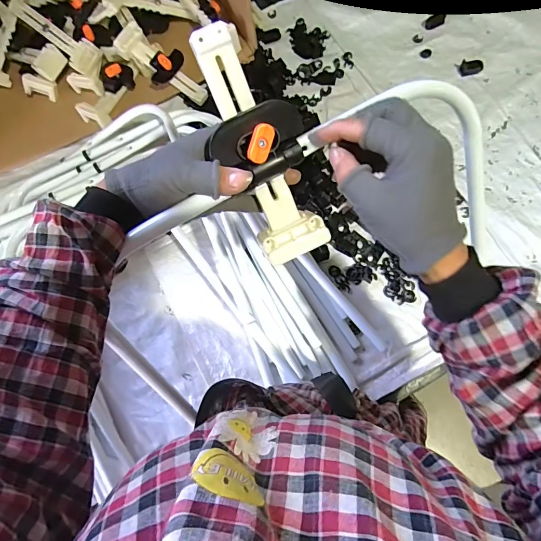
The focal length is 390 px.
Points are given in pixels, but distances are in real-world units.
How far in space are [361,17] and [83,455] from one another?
3.226 feet

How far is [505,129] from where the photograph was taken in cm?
73.3

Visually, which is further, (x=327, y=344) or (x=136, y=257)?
(x=136, y=257)

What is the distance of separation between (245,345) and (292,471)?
43.7 centimetres

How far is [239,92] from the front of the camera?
320 mm

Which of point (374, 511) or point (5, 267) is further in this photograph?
point (5, 267)

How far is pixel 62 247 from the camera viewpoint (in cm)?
28.9

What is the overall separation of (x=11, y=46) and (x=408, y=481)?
1.125m

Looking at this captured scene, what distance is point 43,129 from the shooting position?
90.6 centimetres

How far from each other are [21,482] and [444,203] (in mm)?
338

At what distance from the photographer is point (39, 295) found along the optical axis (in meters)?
0.274

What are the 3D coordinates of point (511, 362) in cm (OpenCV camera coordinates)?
(16.3, 6.2, 26.2)

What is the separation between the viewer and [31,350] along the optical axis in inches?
10.49

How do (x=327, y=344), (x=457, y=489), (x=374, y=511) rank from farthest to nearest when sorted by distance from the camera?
(x=327, y=344)
(x=457, y=489)
(x=374, y=511)

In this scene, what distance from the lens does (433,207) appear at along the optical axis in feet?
0.891

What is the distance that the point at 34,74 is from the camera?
2.862 feet

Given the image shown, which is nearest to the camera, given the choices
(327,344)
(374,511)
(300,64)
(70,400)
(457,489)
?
(374,511)

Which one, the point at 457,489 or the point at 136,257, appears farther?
the point at 136,257

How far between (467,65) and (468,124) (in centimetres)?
53.6

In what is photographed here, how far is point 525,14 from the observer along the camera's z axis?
816 mm

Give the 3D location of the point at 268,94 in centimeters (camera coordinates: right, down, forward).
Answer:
(-0.5, -36.6, 80.2)

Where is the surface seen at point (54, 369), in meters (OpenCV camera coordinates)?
(-0.149, 0.068, 0.266)

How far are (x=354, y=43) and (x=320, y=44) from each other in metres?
0.076
